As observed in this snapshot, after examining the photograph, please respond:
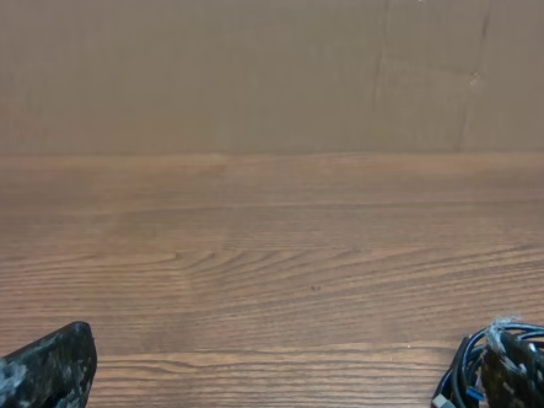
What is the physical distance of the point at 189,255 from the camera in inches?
15.74

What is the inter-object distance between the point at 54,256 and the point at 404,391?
0.342 metres

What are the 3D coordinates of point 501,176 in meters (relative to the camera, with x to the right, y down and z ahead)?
(0.324, -0.039, 0.543)

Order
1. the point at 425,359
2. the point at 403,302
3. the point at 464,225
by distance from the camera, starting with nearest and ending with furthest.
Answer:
the point at 425,359 < the point at 403,302 < the point at 464,225

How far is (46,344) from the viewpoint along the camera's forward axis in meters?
0.081

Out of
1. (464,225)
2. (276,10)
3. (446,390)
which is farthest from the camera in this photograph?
(276,10)

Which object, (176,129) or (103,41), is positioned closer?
(103,41)

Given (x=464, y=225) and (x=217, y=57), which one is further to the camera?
(x=217, y=57)

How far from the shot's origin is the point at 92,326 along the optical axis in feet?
1.059

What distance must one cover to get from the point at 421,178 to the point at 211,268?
32.1cm

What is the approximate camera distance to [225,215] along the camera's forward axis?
464 mm

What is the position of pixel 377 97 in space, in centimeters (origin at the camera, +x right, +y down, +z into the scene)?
(15.8, -15.8, 58.6)

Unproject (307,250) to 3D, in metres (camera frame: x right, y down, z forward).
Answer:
(0.037, 0.047, 0.404)

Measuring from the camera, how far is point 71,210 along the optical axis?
1.570 ft

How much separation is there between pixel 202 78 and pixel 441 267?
1.330 feet

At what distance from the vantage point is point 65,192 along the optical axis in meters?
0.519

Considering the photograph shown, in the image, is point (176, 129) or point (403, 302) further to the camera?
point (176, 129)

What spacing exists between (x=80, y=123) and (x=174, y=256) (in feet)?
1.065

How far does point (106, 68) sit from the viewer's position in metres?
0.565

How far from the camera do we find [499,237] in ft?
1.359

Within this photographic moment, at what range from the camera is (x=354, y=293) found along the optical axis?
1.145 ft

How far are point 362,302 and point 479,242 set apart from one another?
0.164 metres

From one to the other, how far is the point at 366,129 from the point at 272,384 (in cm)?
43.9
